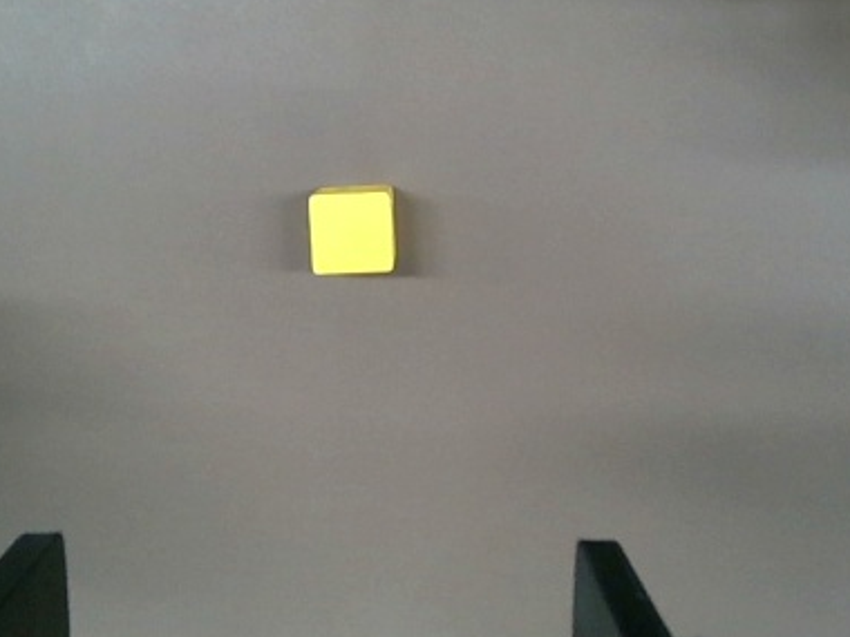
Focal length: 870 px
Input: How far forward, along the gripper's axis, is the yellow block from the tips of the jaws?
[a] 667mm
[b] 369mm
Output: b
